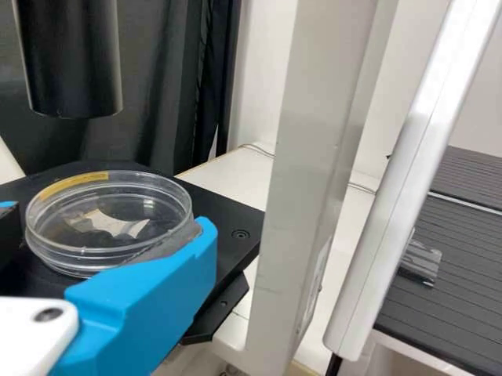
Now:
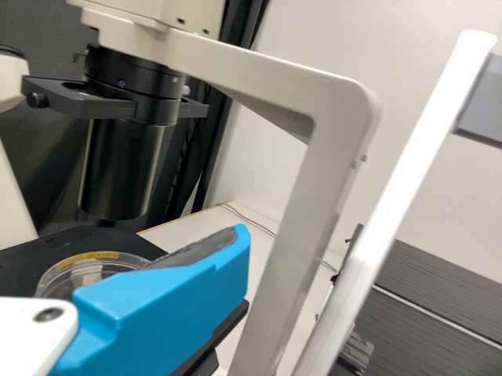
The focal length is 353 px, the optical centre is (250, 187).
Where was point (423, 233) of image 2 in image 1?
[475, 138]
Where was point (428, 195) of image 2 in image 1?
[479, 93]
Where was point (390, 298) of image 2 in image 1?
[451, 202]
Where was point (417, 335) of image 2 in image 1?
[492, 237]
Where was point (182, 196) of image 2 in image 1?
[204, 144]
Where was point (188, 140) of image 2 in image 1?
[200, 82]
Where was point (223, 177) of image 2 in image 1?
[243, 116]
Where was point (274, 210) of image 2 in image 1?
hidden
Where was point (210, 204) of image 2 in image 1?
[234, 147]
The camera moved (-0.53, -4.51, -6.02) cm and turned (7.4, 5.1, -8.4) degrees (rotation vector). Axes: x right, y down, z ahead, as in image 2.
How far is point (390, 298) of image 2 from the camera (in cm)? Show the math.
In image 1: (451, 202)
Lens distortion: small
With the camera's turn undone = (451, 202) rotated by (-7.4, -5.1, 8.4) degrees = (407, 273)
Disparity in y = 273 - 298 = -25 px
Pixels from centre = 273 - 187 = 86 px
Depth = (focal length · move down - pixels from centre · move ahead) / disparity = (353 · (-4.51) - 86 · (-6.02)) / (-25) = (-1592.03 - (-517.72)) / (-25) = -1074.31 / (-25) = 43.0 cm
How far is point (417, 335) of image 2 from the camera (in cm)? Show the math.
In image 1: (492, 237)
Lens distortion: small
With the camera's turn undone = (492, 237) rotated by (-7.4, -5.1, 8.4) degrees = (443, 313)
Disparity in x = 443 - 417 = 26 px
Pixels from centre = 443 - 250 = 193 px
Depth = (focal length · move right - pixels from centre · move ahead) / disparity = (353 · (-0.53) - 193 · (-6.02)) / 26 = (-187.09 - (-1161.86)) / 26 = 974.77 / 26 = 37.5 cm
